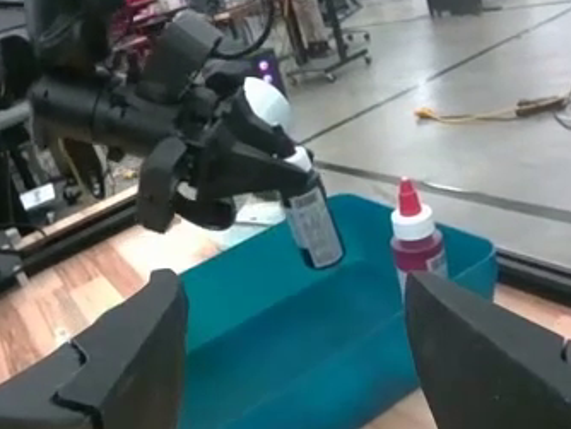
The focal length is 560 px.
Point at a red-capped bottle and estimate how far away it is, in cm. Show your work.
Pixel: (419, 241)
Edges: (393, 238), (438, 229)
Size in the image = sqrt((438 - 393)^2 + (238 - 229)^2) = 46 px
Real size: about 3.1 cm
Depth = focal length * real size / size in the image = 560 * 3.1 / 46 = 37.7 cm
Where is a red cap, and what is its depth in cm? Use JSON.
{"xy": [407, 193], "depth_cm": 37.4}
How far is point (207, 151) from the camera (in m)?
0.370
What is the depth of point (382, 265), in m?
0.502
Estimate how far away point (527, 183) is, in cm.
241.3
